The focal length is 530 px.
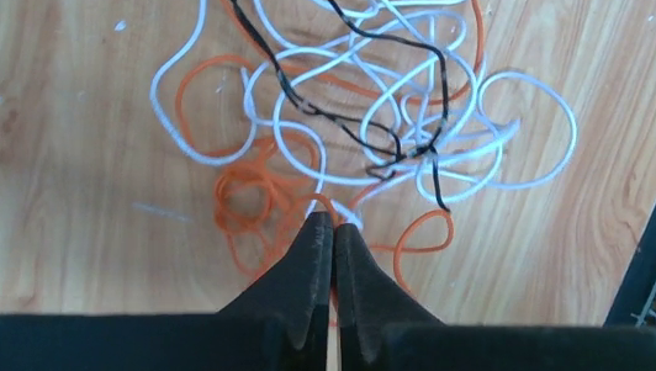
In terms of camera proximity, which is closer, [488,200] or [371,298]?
[371,298]

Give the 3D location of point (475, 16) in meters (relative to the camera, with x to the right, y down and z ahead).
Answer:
(0.056, -0.064, 0.199)

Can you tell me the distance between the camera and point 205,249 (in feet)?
0.71

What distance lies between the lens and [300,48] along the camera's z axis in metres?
0.19

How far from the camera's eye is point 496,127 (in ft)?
0.71

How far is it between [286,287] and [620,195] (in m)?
0.20

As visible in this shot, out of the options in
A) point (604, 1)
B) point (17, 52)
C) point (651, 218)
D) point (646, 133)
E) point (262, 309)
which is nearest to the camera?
point (262, 309)

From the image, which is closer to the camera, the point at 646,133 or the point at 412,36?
the point at 412,36

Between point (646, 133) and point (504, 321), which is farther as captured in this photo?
point (504, 321)

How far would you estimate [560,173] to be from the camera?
227 mm

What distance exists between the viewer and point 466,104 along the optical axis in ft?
0.69

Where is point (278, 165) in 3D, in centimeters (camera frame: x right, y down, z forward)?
(-1.9, -0.8, 20.9)

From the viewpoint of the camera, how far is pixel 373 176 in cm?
21.5

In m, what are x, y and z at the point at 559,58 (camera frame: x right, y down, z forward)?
(0.093, -0.051, 0.210)

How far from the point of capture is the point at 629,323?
0.27 m

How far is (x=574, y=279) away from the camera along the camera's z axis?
0.25m

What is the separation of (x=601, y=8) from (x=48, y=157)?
0.721ft

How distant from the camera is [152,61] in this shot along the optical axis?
0.19 m

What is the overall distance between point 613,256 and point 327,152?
14.5 cm

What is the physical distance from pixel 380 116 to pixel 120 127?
3.85 inches

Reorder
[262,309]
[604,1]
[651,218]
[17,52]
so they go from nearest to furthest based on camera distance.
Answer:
[262,309]
[17,52]
[604,1]
[651,218]

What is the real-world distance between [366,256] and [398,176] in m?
0.11

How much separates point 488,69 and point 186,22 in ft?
0.38
